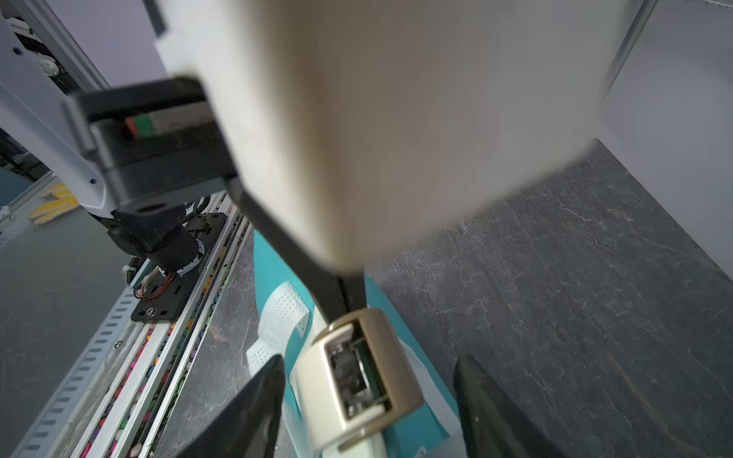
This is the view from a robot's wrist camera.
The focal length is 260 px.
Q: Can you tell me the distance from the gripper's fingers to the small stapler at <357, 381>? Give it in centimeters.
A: That's about 1.9 centimeters.
